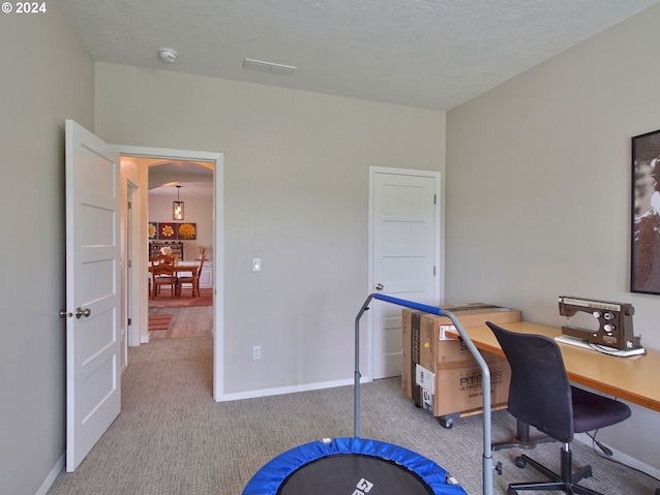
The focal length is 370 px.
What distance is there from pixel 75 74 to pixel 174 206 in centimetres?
781

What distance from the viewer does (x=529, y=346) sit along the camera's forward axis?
183 centimetres

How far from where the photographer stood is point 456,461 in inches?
90.8

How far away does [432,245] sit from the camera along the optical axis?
3881 millimetres

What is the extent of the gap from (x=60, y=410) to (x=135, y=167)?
3.08 m

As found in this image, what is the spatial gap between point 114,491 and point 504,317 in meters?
2.80

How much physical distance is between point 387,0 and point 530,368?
215cm

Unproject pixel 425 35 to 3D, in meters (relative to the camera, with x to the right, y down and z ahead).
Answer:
(0.63, -1.41, 2.43)

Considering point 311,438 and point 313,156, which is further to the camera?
point 313,156

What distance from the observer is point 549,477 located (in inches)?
81.0

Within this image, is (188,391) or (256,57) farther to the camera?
(188,391)

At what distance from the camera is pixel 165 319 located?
6.34 m

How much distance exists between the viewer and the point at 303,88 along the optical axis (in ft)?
10.8

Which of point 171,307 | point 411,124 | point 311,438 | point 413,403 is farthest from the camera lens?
point 171,307

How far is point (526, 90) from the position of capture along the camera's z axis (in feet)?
9.65

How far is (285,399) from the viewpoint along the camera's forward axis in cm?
322

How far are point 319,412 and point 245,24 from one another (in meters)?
2.86

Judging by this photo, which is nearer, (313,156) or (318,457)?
(318,457)

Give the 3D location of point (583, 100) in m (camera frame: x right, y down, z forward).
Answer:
(1.74, -1.01, 2.52)

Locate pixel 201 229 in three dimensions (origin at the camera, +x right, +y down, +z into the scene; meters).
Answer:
(-3.84, -0.53, 10.95)

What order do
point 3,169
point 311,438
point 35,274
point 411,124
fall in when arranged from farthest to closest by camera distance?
1. point 411,124
2. point 311,438
3. point 35,274
4. point 3,169

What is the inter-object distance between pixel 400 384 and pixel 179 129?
305 cm

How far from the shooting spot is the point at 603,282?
2.41 meters
